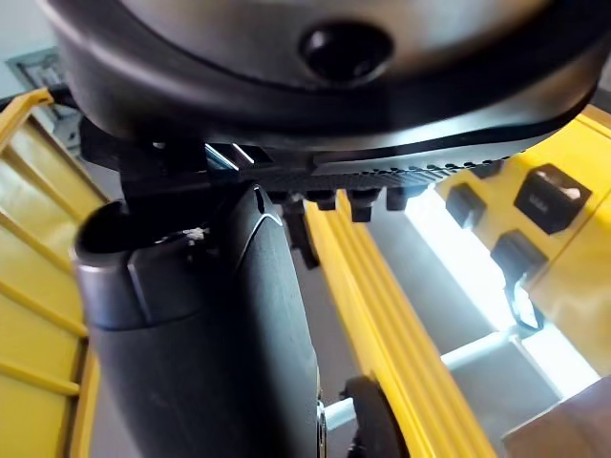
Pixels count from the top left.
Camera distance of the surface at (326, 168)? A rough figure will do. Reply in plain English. It's about 81 mm away.
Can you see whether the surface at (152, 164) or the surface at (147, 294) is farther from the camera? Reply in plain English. Looks like the surface at (152, 164).
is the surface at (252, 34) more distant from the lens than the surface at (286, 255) Nope.
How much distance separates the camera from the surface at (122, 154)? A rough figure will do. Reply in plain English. Depth: 67 mm.
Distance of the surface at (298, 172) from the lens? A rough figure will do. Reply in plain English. The camera is 85 mm from the surface at (298, 172).
